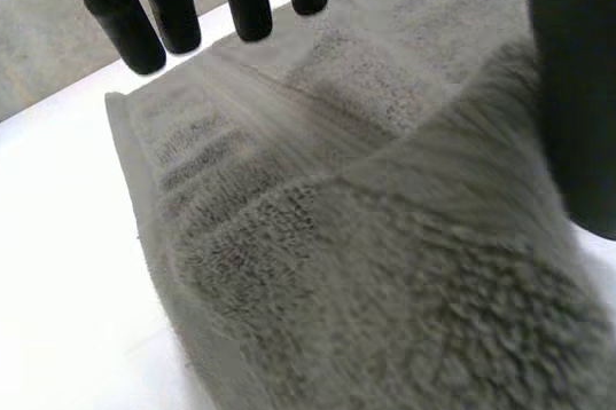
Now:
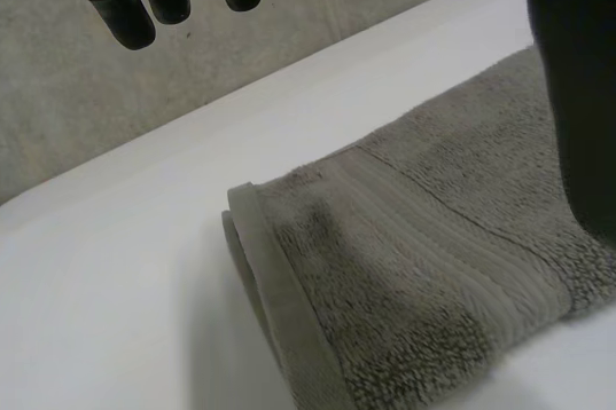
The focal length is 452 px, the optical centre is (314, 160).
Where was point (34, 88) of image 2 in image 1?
[10, 2]
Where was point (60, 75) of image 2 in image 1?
out of view
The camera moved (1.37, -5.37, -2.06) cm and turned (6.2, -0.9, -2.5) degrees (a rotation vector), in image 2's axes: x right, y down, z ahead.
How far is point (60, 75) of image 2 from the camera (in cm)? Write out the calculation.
In image 1: out of view, so can't triangulate
Estimated depth ≈ 59.1 cm
